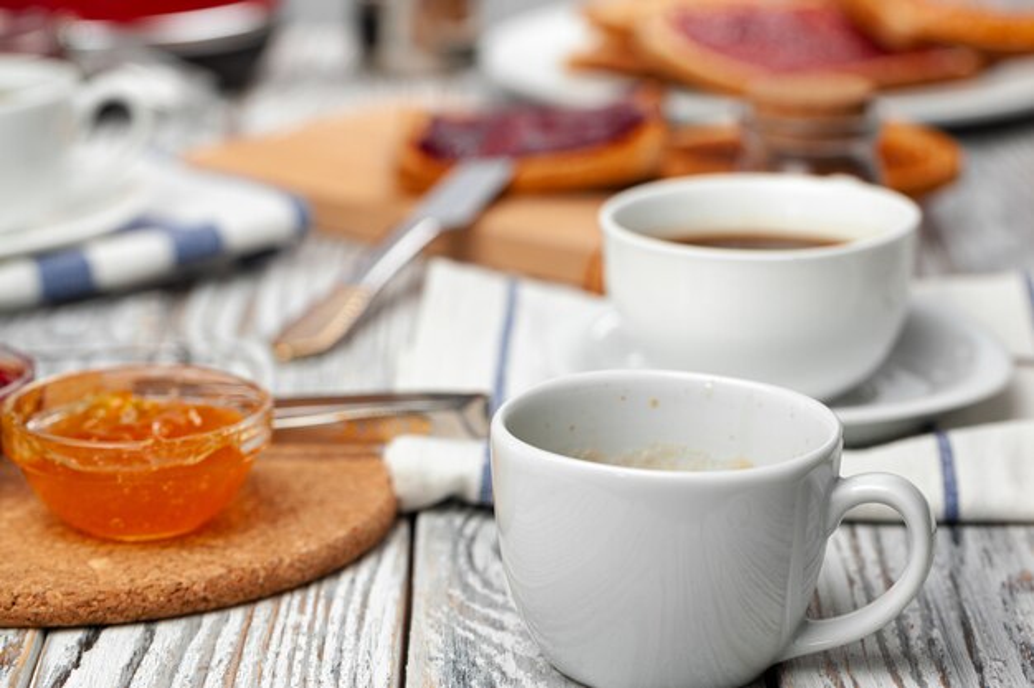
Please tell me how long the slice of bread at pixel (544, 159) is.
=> About 102 mm.
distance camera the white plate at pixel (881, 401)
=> Maybe 732 mm.
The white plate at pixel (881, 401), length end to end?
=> Roughly 138 mm at its longest.
